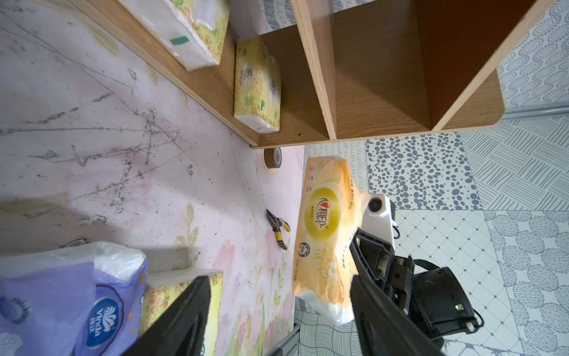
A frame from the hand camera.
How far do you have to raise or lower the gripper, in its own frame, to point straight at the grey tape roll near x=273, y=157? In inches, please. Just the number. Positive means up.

-3.7

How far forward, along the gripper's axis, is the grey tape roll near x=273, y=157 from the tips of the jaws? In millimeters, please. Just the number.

376

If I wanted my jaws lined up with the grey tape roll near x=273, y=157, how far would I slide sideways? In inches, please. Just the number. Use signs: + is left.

0.7

